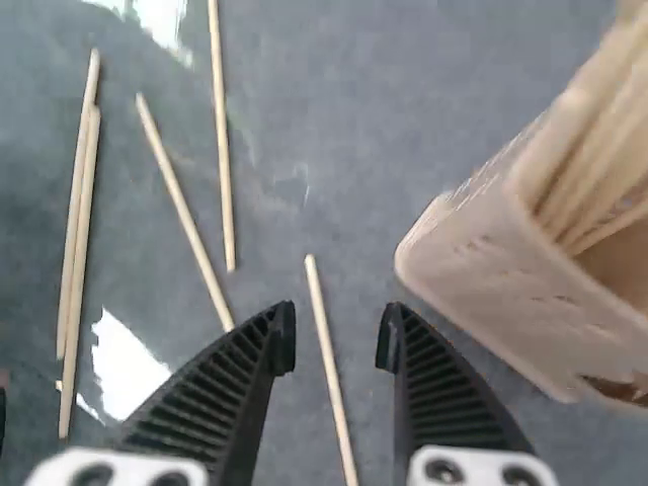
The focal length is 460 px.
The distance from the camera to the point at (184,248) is 28.4cm.
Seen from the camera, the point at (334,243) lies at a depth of 29.1cm.
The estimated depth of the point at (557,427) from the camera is 27.4cm.
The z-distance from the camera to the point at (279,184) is 29.8cm.
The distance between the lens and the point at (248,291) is 28.1cm.
